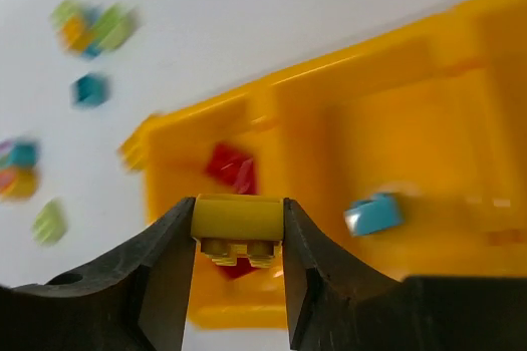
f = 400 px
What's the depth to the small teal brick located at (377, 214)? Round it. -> 26 centimeters.
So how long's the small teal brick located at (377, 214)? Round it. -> 4 centimeters.
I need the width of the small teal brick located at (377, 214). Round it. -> 2 centimeters.
